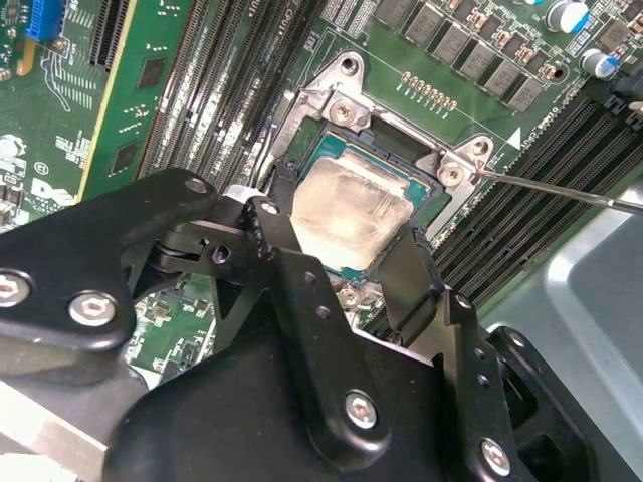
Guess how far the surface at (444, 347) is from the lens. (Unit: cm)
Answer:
It's roughly 9.6 cm from the lens.
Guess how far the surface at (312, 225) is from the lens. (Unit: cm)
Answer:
It's roughly 14.9 cm from the lens.
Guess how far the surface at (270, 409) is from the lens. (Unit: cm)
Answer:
It's roughly 6.2 cm from the lens.
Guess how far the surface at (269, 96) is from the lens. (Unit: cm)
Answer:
It's roughly 13.3 cm from the lens.
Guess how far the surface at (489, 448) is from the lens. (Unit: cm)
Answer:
It's roughly 6.8 cm from the lens.
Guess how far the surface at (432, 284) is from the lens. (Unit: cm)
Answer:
It's roughly 12.3 cm from the lens.
